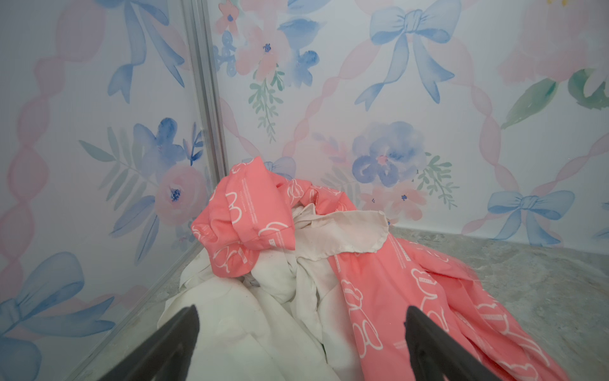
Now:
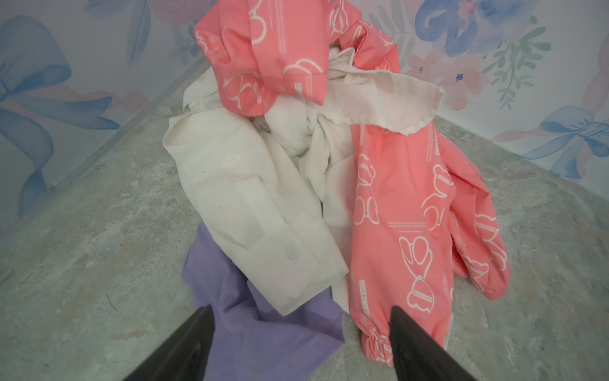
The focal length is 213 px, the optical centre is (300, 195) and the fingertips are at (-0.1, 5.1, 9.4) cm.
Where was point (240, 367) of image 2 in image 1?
out of view
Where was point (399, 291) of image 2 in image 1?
out of view
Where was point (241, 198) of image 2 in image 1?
[236, 364]
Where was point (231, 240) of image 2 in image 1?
out of view
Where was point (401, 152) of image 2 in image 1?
[377, 268]
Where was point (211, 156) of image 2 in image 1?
[204, 326]
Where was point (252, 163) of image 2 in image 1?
[244, 321]
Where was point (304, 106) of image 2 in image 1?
[283, 254]
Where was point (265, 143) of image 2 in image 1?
[255, 298]
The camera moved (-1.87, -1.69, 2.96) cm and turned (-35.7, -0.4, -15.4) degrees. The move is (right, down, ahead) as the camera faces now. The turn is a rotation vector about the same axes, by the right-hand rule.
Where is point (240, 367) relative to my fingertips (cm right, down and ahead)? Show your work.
Match in image 1: out of view, so can't triangulate
Depth ≈ 18.1 cm
Right of the camera ≈ -5.1 cm
Down from the camera ≈ 13.7 cm
From the fingertips = (right, down, depth) − fingertips = (-5.1, 13.7, 18.1) − (-0.1, 5.1, 9.4) = (-5.0, 8.6, 8.7) cm
Between the fingers? no
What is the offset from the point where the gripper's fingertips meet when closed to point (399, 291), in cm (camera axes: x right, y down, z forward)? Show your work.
Match in image 1: out of view, so can't triangulate
Depth ≈ 19.4 cm
Right of the camera ≈ 9.1 cm
Down from the camera ≈ 8.2 cm
From the fingertips = (right, down, depth) − fingertips = (9.1, 8.2, 19.4) − (-0.1, 5.1, 9.4) = (9.2, 3.1, 10.0) cm
Between the fingers? no
